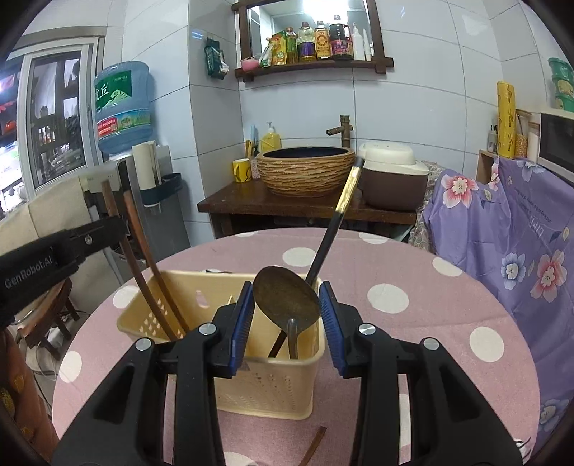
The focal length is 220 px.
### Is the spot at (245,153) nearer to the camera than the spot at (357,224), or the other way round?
spot at (357,224)

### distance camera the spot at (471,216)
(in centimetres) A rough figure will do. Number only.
50

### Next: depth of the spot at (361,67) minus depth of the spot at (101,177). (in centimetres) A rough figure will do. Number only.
15

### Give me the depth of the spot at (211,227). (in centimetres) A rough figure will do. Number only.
95

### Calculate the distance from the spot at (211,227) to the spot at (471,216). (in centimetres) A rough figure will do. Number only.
101

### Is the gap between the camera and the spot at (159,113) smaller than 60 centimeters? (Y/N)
N

